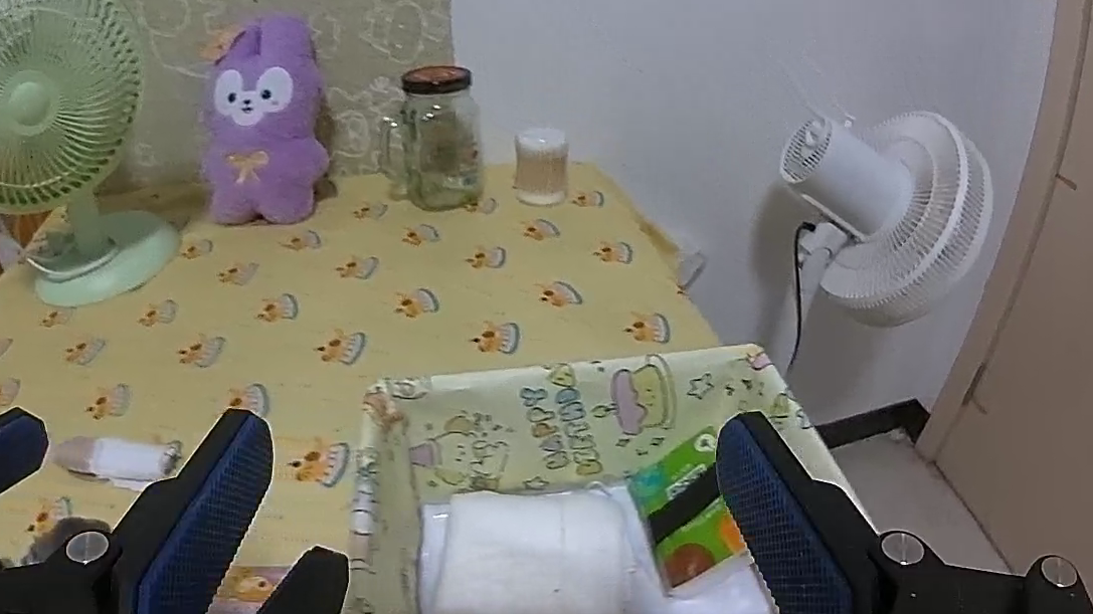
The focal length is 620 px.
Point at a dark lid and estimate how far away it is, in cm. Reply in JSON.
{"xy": [427, 80], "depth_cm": 58.9}
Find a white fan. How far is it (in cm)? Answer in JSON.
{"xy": [902, 190], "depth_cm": 62.7}
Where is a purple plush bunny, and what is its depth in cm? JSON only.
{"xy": [265, 158], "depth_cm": 59.9}
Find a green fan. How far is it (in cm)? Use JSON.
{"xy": [25, 85], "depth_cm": 36.3}
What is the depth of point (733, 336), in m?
0.957
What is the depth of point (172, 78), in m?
0.645
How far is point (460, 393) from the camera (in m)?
0.276
